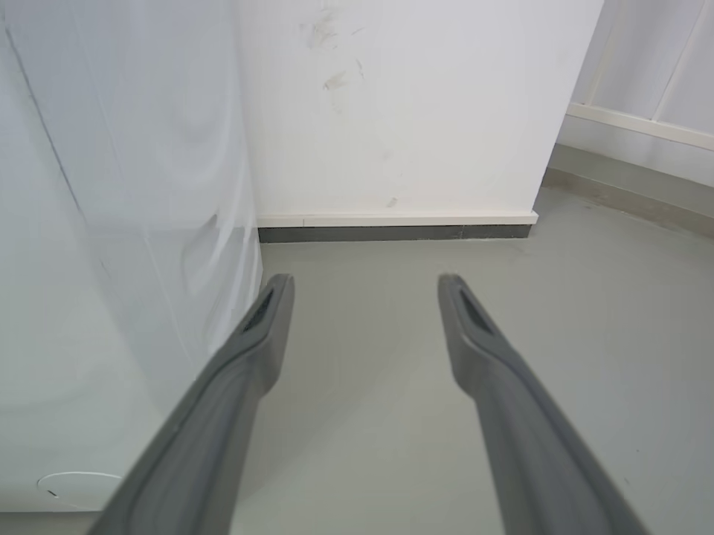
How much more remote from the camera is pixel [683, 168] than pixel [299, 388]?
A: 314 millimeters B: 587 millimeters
B
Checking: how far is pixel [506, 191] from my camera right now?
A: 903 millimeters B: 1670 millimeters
A
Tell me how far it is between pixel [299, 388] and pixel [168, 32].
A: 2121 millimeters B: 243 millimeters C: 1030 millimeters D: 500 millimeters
D
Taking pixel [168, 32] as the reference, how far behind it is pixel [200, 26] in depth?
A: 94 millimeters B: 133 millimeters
A
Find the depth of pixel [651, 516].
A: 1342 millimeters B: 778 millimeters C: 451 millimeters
C
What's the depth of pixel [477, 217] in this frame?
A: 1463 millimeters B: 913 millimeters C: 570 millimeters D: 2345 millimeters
B
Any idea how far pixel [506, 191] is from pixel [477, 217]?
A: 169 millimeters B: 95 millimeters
B
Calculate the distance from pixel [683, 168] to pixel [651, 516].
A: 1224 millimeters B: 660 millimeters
A
